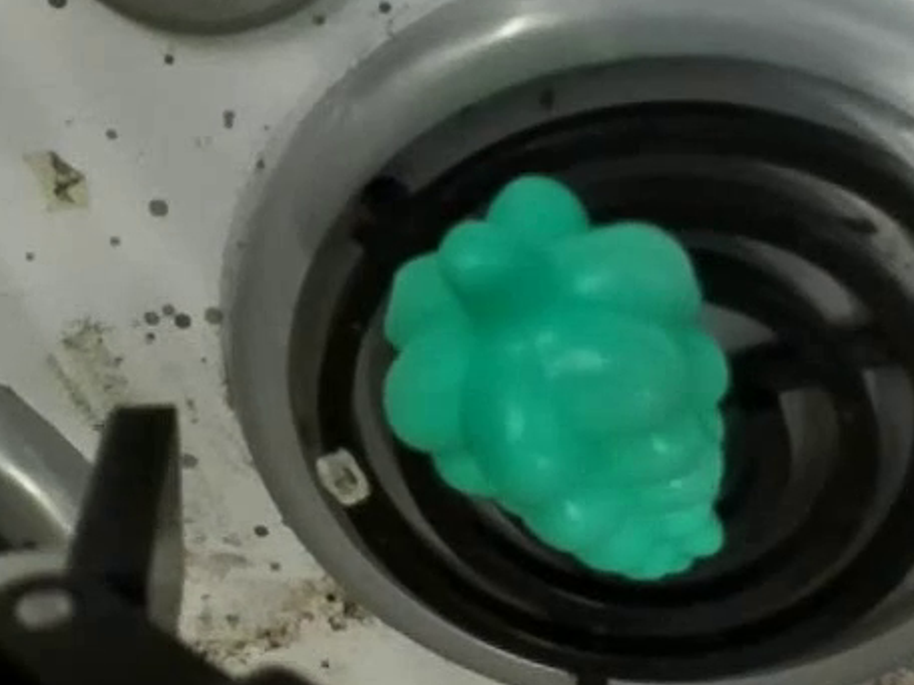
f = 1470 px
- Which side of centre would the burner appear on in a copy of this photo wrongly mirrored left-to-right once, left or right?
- left
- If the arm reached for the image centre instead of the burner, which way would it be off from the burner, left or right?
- left
